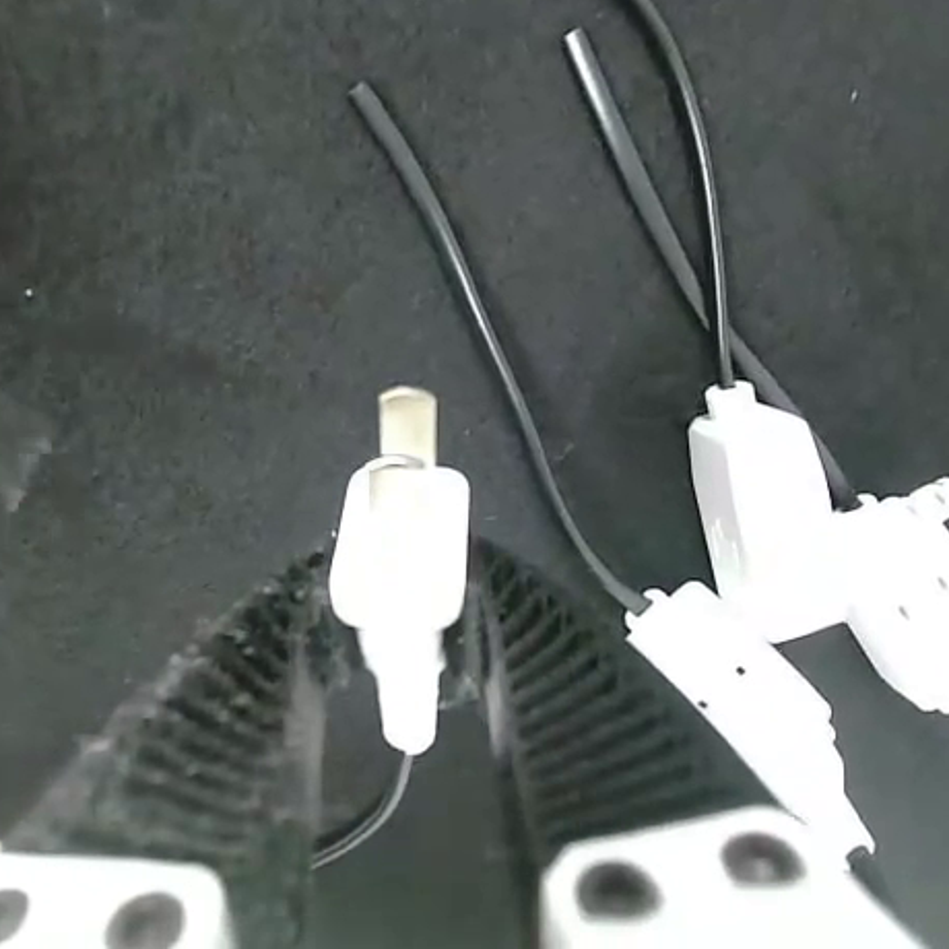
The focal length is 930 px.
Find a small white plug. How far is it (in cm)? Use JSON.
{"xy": [401, 551], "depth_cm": 12.0}
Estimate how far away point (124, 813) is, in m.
0.083
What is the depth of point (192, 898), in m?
0.073
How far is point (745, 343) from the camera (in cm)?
21.3
